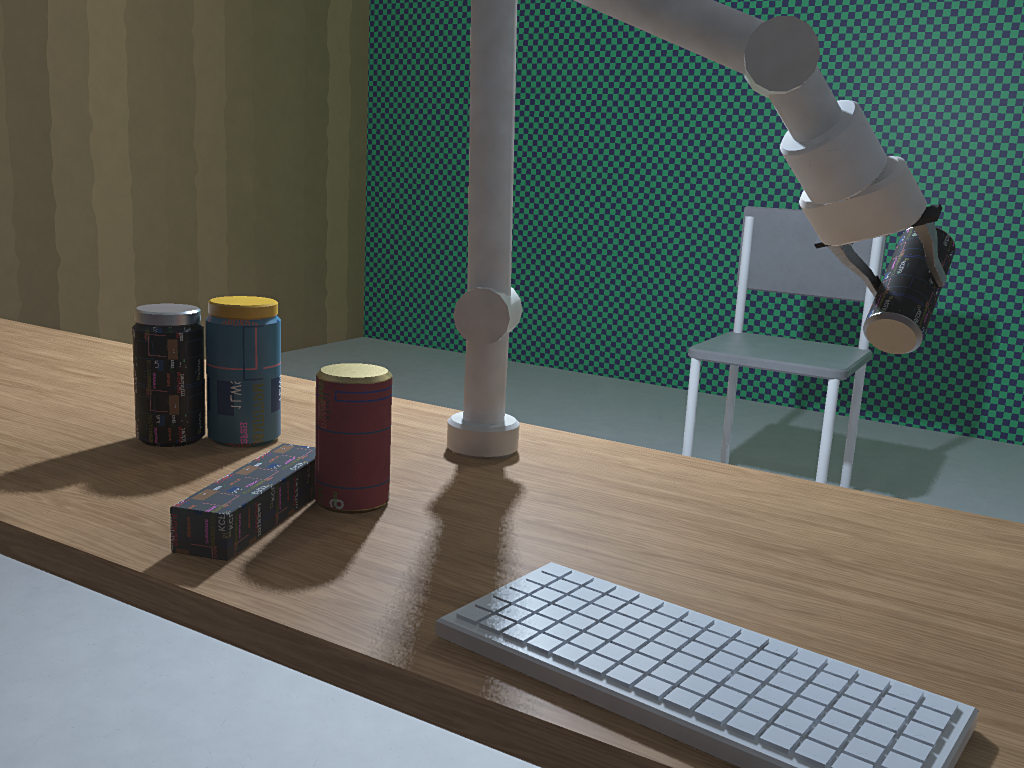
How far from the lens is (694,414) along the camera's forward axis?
2.742m

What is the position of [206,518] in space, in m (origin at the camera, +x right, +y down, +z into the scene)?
(-0.230, 0.101, 0.726)

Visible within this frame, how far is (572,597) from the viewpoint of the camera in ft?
2.166

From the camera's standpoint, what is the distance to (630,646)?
23.48 inches

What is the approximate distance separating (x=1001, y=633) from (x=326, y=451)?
54.0cm

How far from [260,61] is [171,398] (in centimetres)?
364.1

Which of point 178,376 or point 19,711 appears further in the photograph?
point 19,711

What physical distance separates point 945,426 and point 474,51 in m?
3.364

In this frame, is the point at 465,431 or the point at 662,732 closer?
the point at 662,732

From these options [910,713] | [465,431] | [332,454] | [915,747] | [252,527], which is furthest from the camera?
[465,431]

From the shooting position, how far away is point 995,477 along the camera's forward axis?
127.20 inches

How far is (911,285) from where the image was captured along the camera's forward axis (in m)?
0.893

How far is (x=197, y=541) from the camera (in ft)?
2.403

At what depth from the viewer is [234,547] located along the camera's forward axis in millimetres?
738

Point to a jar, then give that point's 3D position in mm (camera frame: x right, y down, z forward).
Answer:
(243, 371), at (-276, -13, 990)

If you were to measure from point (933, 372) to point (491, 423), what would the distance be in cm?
322.2

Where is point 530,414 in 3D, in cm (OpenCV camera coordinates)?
(7.2, 11.8, 373.2)

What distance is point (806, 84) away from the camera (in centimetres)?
80.3
